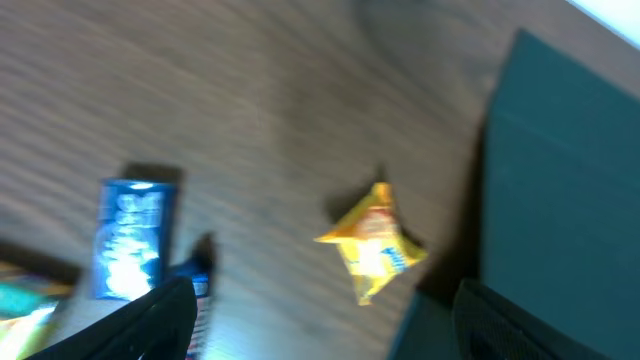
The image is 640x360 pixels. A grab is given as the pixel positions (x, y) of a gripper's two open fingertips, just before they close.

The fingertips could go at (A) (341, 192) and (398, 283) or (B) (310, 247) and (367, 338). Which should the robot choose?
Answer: A

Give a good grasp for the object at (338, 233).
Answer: [[337, 274], [405, 219]]

